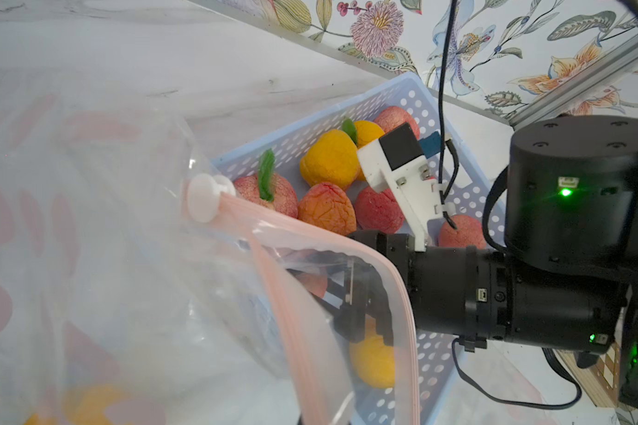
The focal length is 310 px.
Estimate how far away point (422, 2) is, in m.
0.473
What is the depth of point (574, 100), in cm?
67.0
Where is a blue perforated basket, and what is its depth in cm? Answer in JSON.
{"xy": [402, 92], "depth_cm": 40.2}
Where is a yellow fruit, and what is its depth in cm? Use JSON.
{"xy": [328, 163], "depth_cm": 30.8}
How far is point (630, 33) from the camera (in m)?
0.575
